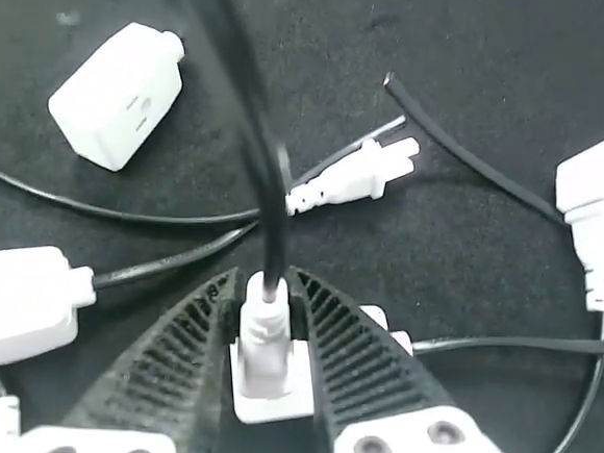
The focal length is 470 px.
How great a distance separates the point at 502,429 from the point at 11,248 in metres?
0.174

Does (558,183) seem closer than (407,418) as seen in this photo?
No

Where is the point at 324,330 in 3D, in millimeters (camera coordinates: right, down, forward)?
(5, 23, 105)

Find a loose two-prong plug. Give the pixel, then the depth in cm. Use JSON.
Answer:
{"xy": [352, 177], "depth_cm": 17.0}

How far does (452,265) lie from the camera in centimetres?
17.5

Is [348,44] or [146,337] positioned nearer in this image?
[146,337]

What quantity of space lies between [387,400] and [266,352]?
0.041 m

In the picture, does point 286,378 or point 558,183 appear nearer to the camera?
point 286,378

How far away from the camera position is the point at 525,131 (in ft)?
0.666

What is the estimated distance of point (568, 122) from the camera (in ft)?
0.680

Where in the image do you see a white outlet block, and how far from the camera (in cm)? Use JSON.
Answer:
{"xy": [274, 396], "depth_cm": 12.7}

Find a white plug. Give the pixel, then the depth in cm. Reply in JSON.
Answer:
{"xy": [262, 328], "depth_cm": 11.3}

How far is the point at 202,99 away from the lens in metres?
0.193

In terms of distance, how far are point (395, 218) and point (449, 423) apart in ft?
0.357

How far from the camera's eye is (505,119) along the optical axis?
204mm

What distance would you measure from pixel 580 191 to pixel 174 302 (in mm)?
153

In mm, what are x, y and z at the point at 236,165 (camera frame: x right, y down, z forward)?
(-25, -24, 183)

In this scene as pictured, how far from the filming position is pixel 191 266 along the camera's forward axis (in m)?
0.166

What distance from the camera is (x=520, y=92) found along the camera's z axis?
212 mm

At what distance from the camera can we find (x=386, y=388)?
0.087 m
